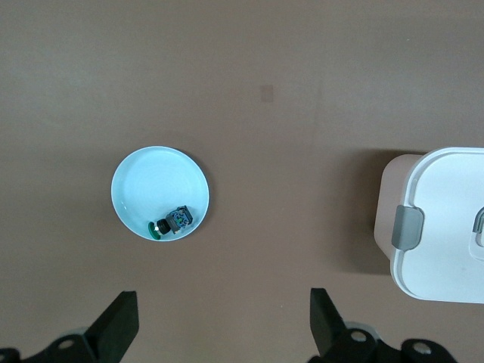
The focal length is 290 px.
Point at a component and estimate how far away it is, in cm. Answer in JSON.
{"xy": [174, 221], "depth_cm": 54.8}
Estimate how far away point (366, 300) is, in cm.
61.3
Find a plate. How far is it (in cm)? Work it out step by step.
Pixel: (151, 181)
Endpoints: (124, 158), (195, 229)
Size in pixels = sqrt((195 - 124)**2 + (229 - 158)**2) = 100 px
Actual size ~ 18.6 cm
Distance from the camera = focal length * actual size / size in pixels = 290 * 18.6 / 100 = 53.9 cm
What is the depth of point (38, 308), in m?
0.62
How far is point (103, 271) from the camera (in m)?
0.60
